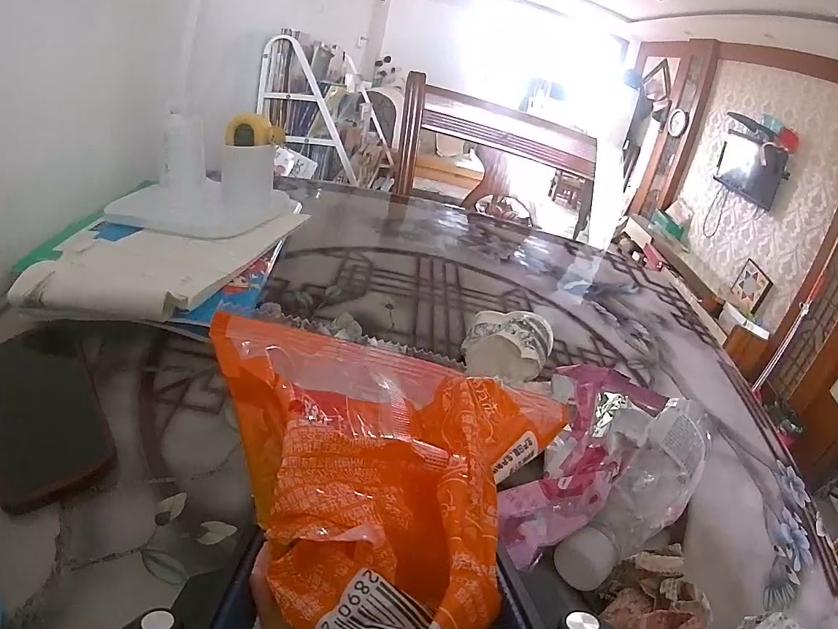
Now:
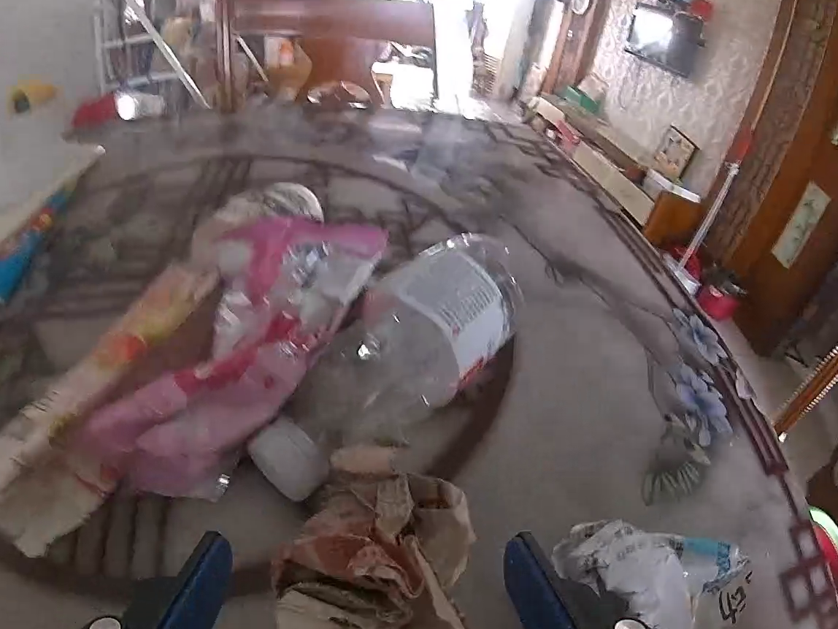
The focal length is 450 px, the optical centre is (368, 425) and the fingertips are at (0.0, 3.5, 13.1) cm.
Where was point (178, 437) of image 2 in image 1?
[537, 532]
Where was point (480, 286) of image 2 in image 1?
[698, 443]
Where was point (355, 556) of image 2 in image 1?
out of view
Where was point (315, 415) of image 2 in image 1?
[608, 525]
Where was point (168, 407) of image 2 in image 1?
[535, 507]
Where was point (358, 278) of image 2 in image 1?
[647, 429]
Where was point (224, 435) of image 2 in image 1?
[557, 534]
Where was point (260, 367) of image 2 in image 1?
[593, 487]
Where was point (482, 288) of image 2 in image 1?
[699, 445]
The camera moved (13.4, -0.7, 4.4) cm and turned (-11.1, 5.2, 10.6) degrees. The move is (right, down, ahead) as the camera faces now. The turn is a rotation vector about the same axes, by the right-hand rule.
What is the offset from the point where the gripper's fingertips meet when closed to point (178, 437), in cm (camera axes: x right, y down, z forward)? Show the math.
Match in image 1: (537, 532)
Lens distortion: too large to triangulate
Depth by eye ~ 15.7 cm
Right of the camera ~ -7.1 cm
Down from the camera ~ 0.4 cm
From the fingertips = (right, down, depth) - fingertips = (-7.1, 0.4, 15.7) - (0.0, 3.5, 13.1) = (-7.1, -3.1, 2.6) cm
Between the fingers? no
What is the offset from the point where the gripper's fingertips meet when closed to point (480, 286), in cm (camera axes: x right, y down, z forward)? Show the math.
Match in image 1: (698, 443)
Lens distortion: too large to triangulate
Depth by eye ~ 20.5 cm
Right of the camera ~ 5.4 cm
Down from the camera ~ -6.7 cm
From the fingertips = (right, down, depth) - fingertips = (5.4, -6.7, 20.5) - (0.0, 3.5, 13.1) = (5.4, -10.2, 7.4) cm
Between the fingers? no
